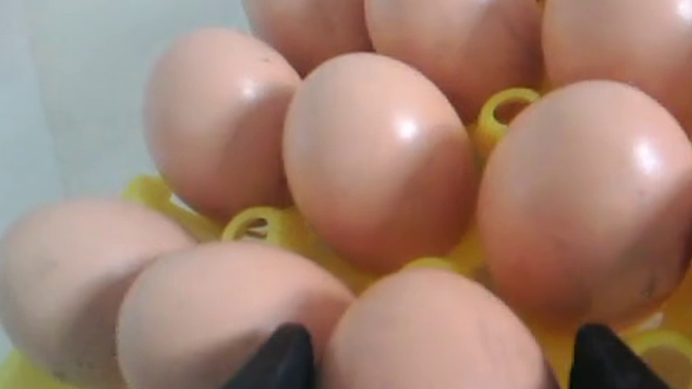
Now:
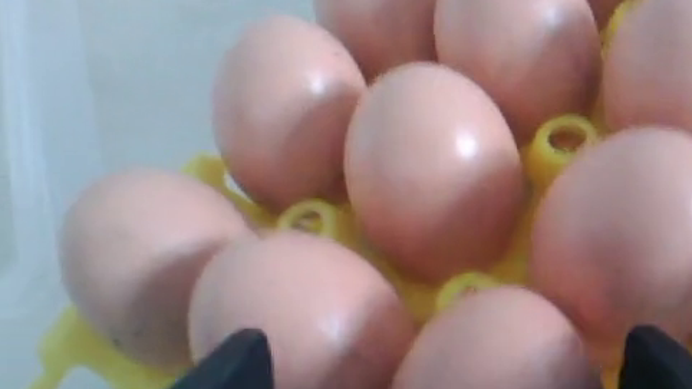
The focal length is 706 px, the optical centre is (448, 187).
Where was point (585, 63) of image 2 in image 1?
[525, 35]
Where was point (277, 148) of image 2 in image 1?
[213, 160]
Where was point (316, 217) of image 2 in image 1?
[264, 223]
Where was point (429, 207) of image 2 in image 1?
[370, 198]
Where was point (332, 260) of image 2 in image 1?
[266, 263]
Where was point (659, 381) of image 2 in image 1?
on the gripper
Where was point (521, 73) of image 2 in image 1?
[458, 53]
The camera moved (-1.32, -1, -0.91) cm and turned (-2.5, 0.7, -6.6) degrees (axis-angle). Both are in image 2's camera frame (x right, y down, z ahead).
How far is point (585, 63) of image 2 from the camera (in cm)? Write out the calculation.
In image 1: (525, 35)
Lens distortion: small
Without the rotation = (525, 35) rotated by (2.5, -0.7, 6.6) degrees = (536, 12)
Shift in y = 12 - 63 = -51 px
Pixels from centre = 12 - 187 = -175 px
Depth = (focal length · move down - pixels from centre · move ahead) / shift = (706 · (-1) - (-175) · (-0.91)) / (-51) = (-706 - 159.25) / (-51) = -865.25 / (-51) = 17.0 cm
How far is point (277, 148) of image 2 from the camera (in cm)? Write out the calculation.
In image 1: (213, 160)
Lens distortion: small
Without the rotation = (213, 160) rotated by (2.5, -0.7, 6.6) degrees = (209, 101)
Shift in x = 209 - 277 = -68 px
Pixels from centre = 209 - 448 = -239 px
Depth = (focal length · move right - pixels from centre · move ahead) / shift = (706 · (-1.32) - (-239) · (-0.91)) / (-68) = (-931.92 - 217.49) / (-68) = -1149.41 / (-68) = 16.9 cm
